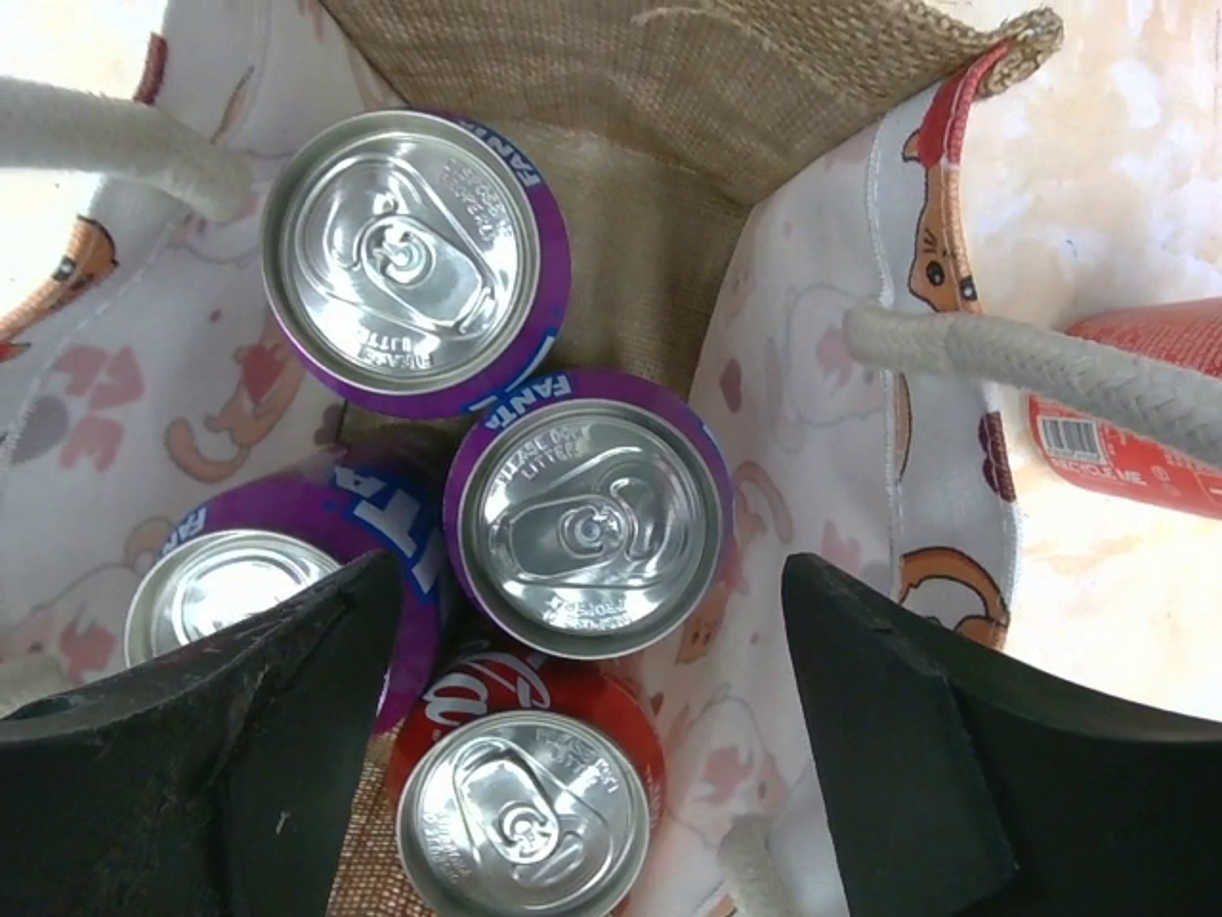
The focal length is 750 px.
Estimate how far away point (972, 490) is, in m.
0.126
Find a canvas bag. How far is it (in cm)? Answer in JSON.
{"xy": [117, 447], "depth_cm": 16.4}
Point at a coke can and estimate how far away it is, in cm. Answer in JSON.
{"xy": [1096, 457], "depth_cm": 23.6}
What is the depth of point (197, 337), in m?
0.173
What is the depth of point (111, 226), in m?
0.112
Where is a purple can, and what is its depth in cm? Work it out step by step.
Position in the image: (417, 268)
Opposite edges: (417, 111), (417, 417)
Span in pixels = 417 - 111 = 306 px
Physical span ≈ 5.9 cm
Distance from the camera = focal length × physical span / span in pixels = 750 × 5.9 / 306 = 14.5 cm
